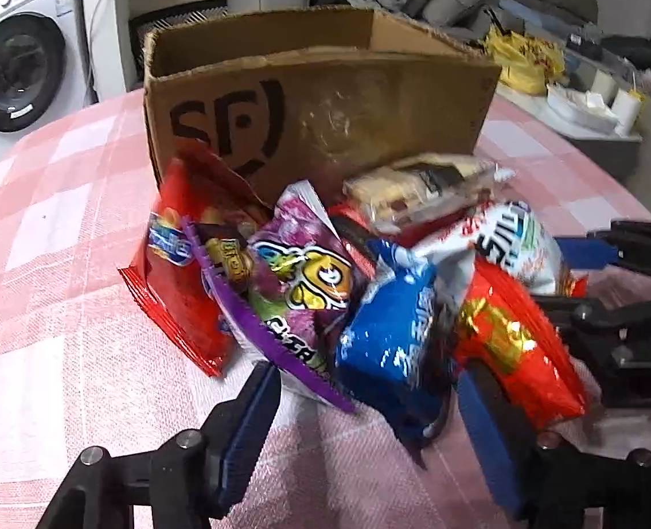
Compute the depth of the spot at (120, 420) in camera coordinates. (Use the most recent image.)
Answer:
174 millimeters
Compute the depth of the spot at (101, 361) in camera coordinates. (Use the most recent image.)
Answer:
198 millimeters
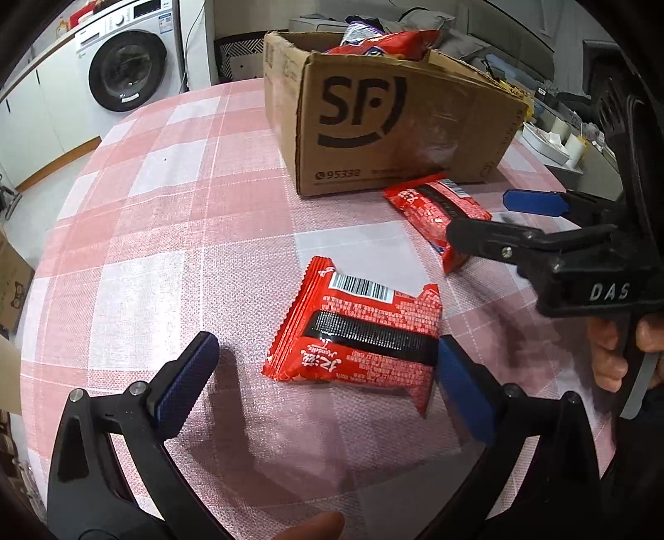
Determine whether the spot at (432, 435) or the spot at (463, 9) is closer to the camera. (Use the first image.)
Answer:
The spot at (432, 435)
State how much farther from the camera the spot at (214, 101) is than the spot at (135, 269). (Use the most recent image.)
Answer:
196 millimeters
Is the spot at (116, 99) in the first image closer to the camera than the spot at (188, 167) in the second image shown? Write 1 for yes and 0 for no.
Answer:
0
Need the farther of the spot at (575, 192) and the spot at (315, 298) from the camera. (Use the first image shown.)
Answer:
The spot at (575, 192)
